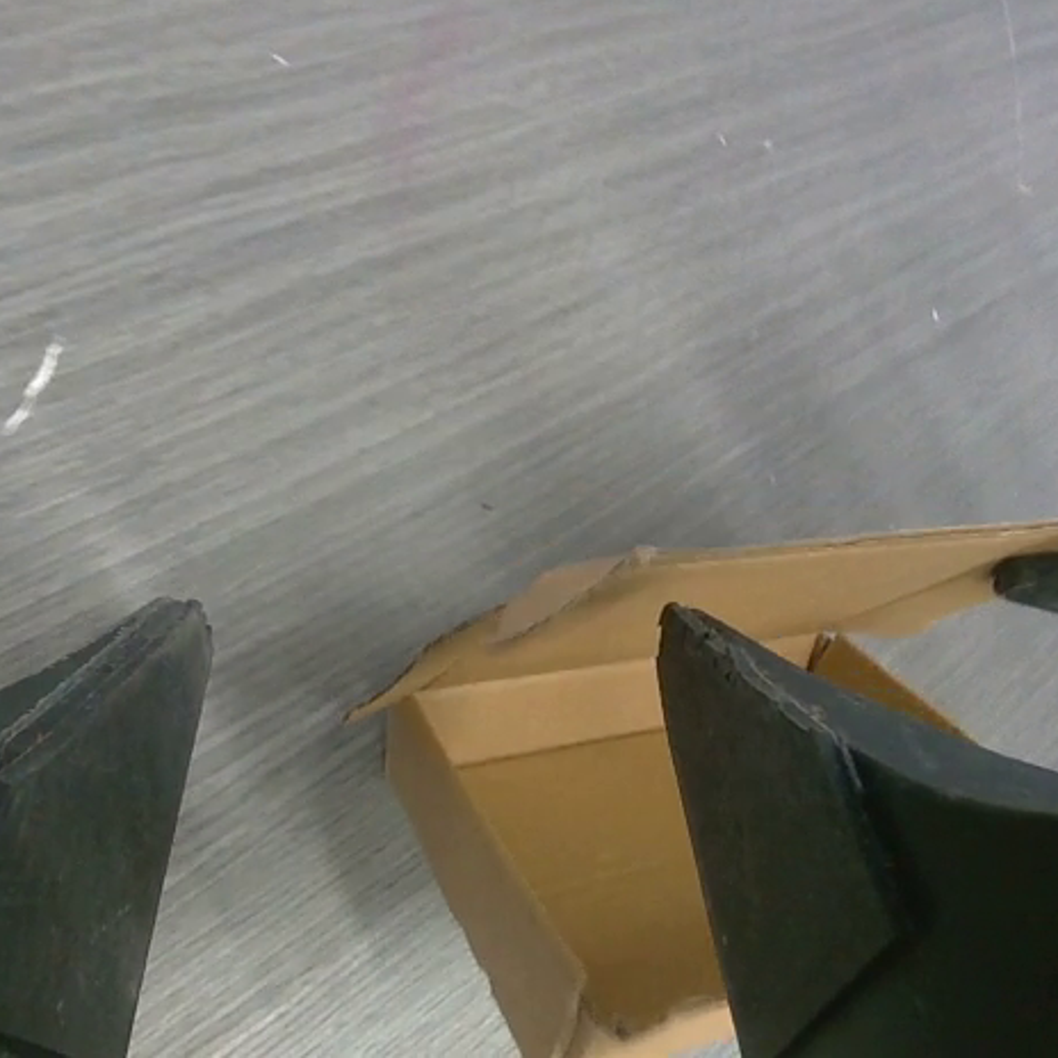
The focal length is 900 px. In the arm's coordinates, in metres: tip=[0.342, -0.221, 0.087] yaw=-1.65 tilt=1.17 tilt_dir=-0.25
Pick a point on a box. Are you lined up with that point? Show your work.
Box: at (532, 778)
Spot straight below the gripper: (316, 663)
Offset right in the picture ≈ 0.050 m
Offset up in the picture ≈ -0.027 m
Picture right, in the arm's axes = (cos(yaw), sin(yaw)) = (cos(-1.65), sin(-1.65)) = (-0.079, -0.997)
Picture up, in the arm's axes = (-sin(yaw), cos(yaw)) = (0.997, -0.079)
Move = offset right × picture right + offset up × picture up = 0.050 × (-0.079, -0.997) + (-0.027) × (0.997, -0.079) = (-0.031, -0.048) m
New position = tip + move = (0.342, -0.221) + (-0.031, -0.048) = (0.311, -0.269) m
Distance to move = √((-0.031)² + (-0.048)²) = 0.057 m
Lined up (within 0.02 m)? 0.057 ≥ 0.02, so no
